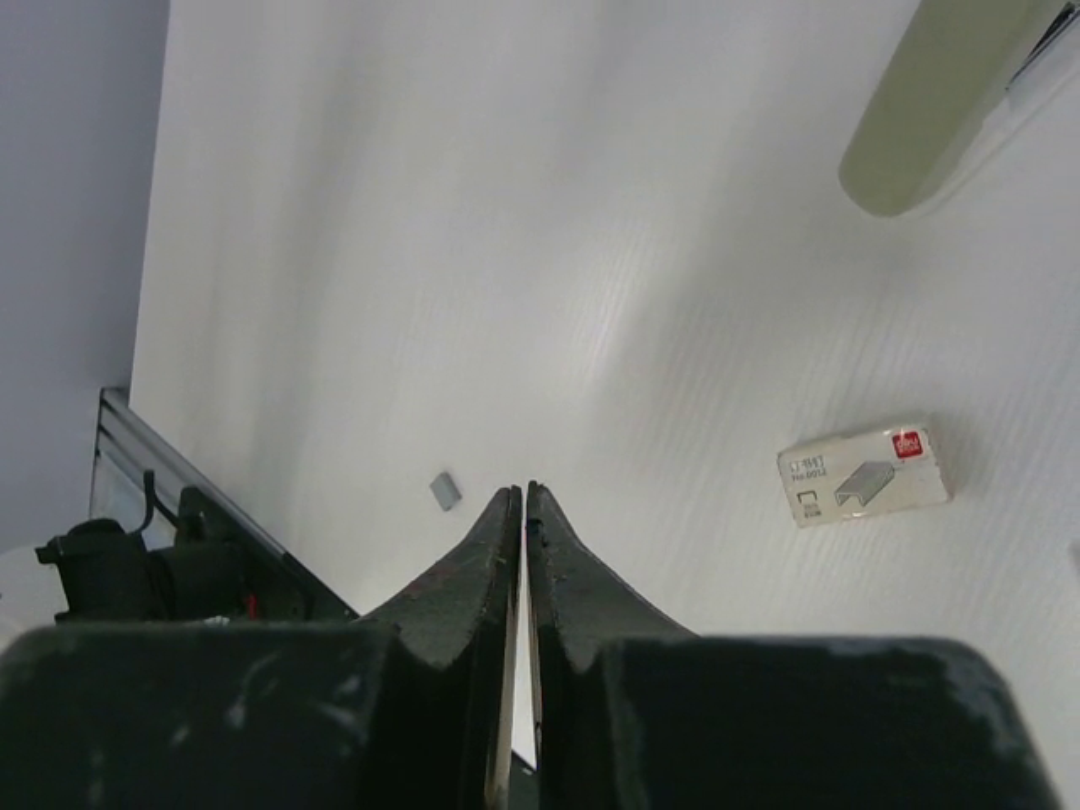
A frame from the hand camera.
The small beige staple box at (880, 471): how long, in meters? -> 0.053m
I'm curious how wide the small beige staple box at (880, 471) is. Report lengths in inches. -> 1.2in
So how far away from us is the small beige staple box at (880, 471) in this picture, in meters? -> 0.237m
